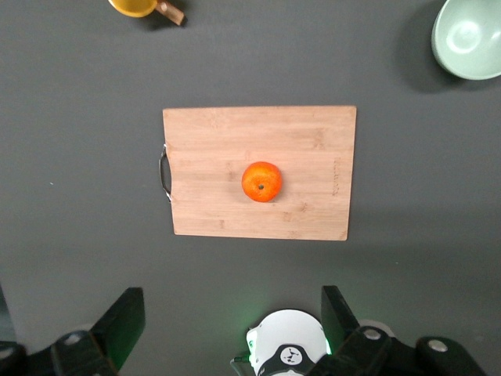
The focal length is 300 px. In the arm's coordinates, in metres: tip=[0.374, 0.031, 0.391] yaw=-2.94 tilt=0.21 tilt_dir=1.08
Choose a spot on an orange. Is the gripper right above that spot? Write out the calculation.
Orange: at (261, 178)
Going straight down, the gripper lands at: (274, 179)
Gap right in the picture: about -0.019 m
Gap up in the picture: about 0.002 m
Picture right, in the arm's axes = (cos(yaw), sin(yaw)) = (cos(-2.94), sin(-2.94)) = (-0.980, -0.200)
Picture up, in the arm's axes = (-sin(yaw), cos(yaw)) = (0.200, -0.980)
Move = gap right * picture right + gap up * picture up = -0.019 * (-0.980, -0.200) + 0.002 * (0.200, -0.980) = (0.019, 0.002) m
Goal = tip + move = (0.374, 0.031) + (0.019, 0.002) = (0.393, 0.033) m
Distance to move = sqrt(0.019^2 + 0.002^2) = 0.019 m
Lined up (within 0.02 m)? 0.019 < 0.02, so yes
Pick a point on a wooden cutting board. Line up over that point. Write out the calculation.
Wooden cutting board: at (213, 144)
Going straight down, the gripper lands at: (274, 179)
Gap right in the picture: about -0.110 m
Gap up in the picture: about 0.051 m
Picture right, in the arm's axes = (cos(yaw), sin(yaw)) = (cos(-2.94), sin(-2.94)) = (-0.980, -0.200)
Picture up, in the arm's axes = (-sin(yaw), cos(yaw)) = (0.200, -0.980)
Move = gap right * picture right + gap up * picture up = -0.110 * (-0.980, -0.200) + 0.051 * (0.200, -0.980) = (0.118, -0.028) m
Goal = tip + move = (0.374, 0.031) + (0.118, -0.028) = (0.492, 0.003) m
Distance to move = sqrt(0.118^2 + (-0.028)^2) = 0.121 m
Lined up to begin with (within 0.02 m)? 0.121 >= 0.02, so no
